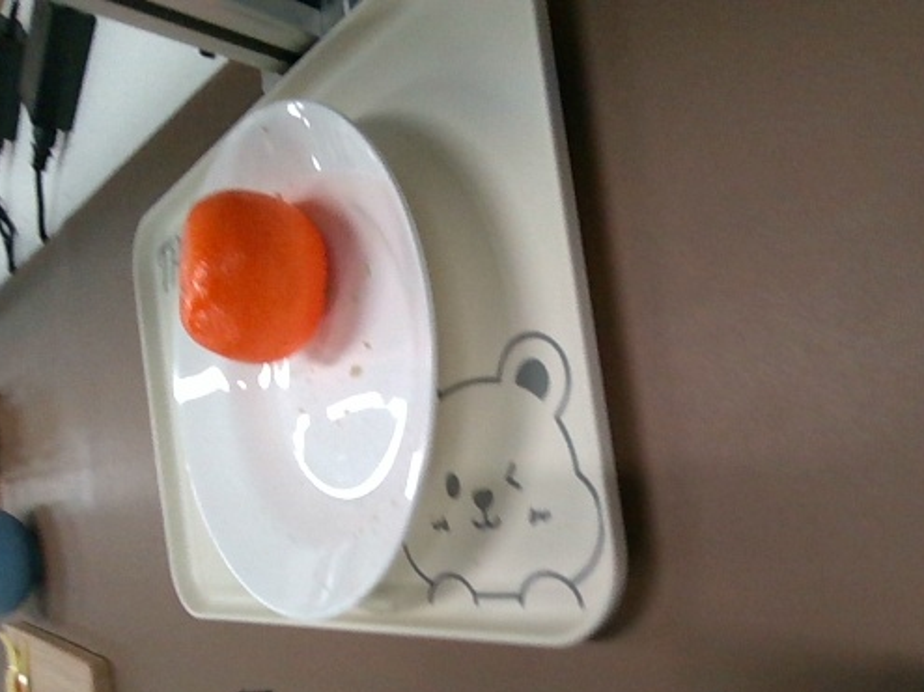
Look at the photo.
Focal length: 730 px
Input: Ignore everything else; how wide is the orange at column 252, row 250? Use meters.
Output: 0.059
